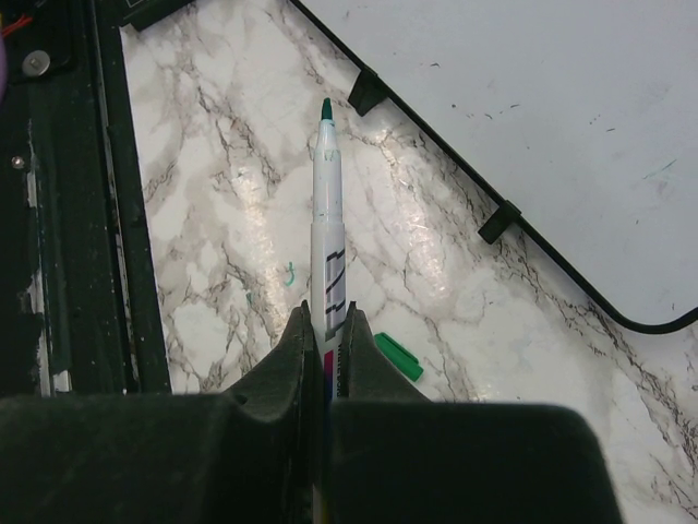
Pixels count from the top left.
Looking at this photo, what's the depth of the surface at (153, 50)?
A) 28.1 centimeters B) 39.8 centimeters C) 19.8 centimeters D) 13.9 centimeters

B

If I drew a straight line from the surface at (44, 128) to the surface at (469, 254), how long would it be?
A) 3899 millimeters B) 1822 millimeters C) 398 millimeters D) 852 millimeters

C

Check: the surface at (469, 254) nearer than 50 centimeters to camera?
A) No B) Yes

B

